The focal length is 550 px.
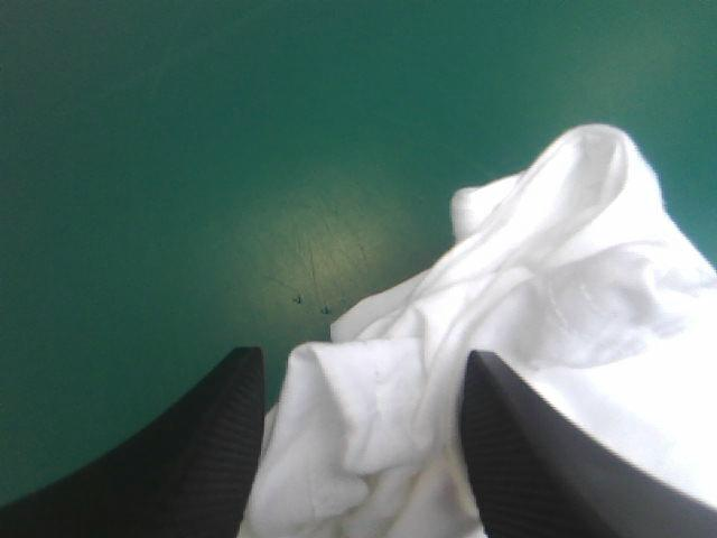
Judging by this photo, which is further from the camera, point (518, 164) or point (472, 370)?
point (518, 164)

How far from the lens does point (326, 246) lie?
0.750 ft

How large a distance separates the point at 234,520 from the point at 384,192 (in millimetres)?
150

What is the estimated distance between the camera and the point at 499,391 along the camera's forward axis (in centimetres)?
9.8

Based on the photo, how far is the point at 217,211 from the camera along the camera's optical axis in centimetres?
24.9

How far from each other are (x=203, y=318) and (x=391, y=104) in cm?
12.2

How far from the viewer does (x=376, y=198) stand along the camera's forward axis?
0.749 feet

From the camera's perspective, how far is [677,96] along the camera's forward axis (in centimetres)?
20.7

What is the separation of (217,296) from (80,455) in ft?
0.277

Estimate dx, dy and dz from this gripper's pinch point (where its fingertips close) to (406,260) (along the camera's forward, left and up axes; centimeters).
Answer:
(9.4, -1.8, 2.5)

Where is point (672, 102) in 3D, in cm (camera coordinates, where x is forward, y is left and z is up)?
(20.7, -11.7, 5.2)

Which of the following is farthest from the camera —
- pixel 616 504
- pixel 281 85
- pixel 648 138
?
pixel 281 85

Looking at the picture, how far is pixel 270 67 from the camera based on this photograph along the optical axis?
266 millimetres

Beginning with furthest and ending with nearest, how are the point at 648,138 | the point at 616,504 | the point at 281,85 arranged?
1. the point at 281,85
2. the point at 648,138
3. the point at 616,504

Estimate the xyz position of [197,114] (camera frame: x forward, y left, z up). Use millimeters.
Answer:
(270, 77, 62)

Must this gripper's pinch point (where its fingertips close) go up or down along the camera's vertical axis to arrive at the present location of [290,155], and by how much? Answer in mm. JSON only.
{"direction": "up", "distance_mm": 71}

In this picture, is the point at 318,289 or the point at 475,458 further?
the point at 318,289

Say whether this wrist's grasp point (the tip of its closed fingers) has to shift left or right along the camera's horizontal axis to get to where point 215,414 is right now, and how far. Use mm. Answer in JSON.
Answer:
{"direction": "left", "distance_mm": 24}

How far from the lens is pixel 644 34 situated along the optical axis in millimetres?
217

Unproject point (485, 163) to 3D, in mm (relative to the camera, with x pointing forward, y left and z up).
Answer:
(220, -51, 32)

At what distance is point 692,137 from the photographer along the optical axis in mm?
200

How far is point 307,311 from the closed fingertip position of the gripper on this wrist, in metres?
0.102

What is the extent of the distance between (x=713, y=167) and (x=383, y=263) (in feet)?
0.397

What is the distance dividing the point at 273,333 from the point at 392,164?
3.34 inches

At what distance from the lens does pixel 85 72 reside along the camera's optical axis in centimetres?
30.3

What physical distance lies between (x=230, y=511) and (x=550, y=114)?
0.184 meters
